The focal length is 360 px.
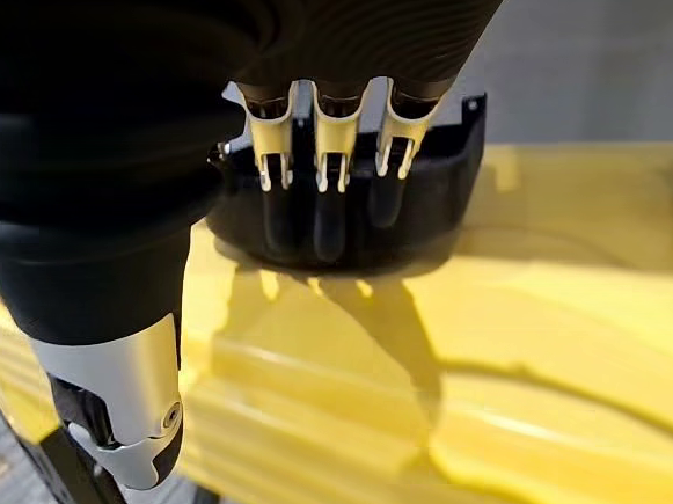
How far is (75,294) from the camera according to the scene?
6.0 centimetres

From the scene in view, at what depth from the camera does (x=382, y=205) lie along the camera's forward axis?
16.4cm

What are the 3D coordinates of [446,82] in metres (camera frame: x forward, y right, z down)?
(0.102, 0.029, -0.046)

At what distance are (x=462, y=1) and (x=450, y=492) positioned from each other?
4.66 inches

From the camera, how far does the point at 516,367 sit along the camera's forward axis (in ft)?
0.425

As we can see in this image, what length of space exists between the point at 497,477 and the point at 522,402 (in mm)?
26

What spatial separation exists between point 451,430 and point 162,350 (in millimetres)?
84

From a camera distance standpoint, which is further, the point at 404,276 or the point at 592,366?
the point at 404,276

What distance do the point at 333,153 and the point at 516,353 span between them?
3.91 inches

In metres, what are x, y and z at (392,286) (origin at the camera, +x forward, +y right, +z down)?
(0.181, 0.027, 0.017)

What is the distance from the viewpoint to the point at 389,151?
137 millimetres

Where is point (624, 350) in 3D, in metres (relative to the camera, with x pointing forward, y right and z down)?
(0.133, 0.101, 0.035)

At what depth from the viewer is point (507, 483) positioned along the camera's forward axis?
0.326 feet

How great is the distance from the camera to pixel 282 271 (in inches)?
7.97

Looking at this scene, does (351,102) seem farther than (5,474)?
No

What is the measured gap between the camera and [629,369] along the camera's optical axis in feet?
0.412

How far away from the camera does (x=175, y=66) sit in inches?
1.90

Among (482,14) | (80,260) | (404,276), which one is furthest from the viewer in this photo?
(404,276)

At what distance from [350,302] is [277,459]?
72 millimetres

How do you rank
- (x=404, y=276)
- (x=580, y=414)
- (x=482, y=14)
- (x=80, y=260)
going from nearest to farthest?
(x=80, y=260) < (x=482, y=14) < (x=580, y=414) < (x=404, y=276)

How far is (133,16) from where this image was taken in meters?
0.042

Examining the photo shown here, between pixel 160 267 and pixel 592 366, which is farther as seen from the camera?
pixel 592 366

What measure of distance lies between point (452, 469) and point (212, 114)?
10.8cm
